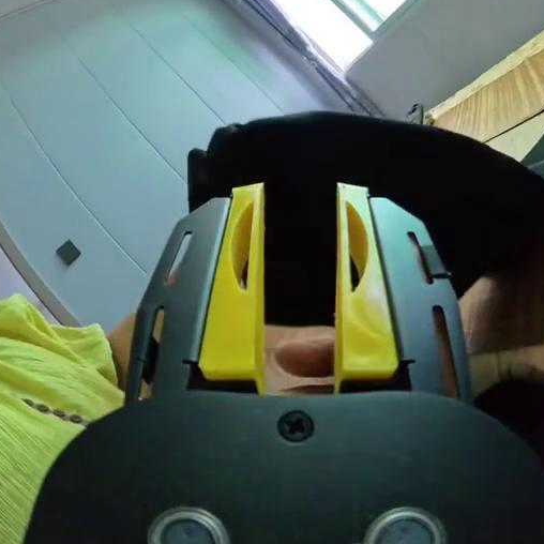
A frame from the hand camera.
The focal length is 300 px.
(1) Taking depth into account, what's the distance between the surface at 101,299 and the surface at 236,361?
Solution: 1.60 metres
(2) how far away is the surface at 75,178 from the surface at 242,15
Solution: 2.25 metres
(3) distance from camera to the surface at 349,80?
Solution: 2.21 metres
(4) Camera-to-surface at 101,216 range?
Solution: 1.47 metres
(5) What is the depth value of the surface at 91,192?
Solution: 1.46 metres
